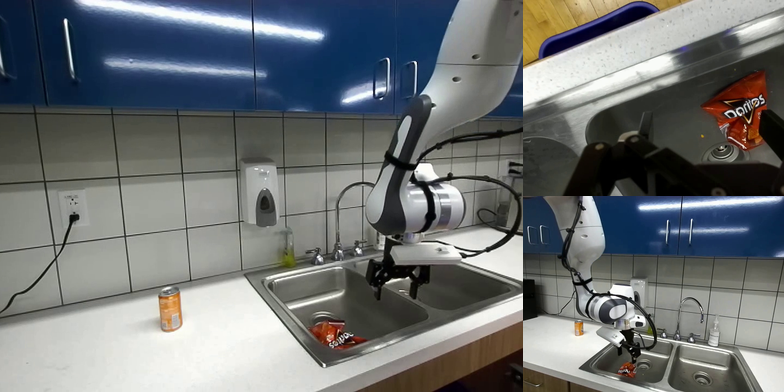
From this vantage point, how far off is the drain at pixel x=722, y=152? (in m) Round it.

0.47 metres

how far past the spot at pixel x=738, y=14 is the sink at pixel x=672, y=116, depth-wise
(in m) Round it.

0.21 metres

Depth comparison between the divider at pixel x=574, y=128 and the spot at pixel x=536, y=68: which is farther?

the divider at pixel x=574, y=128

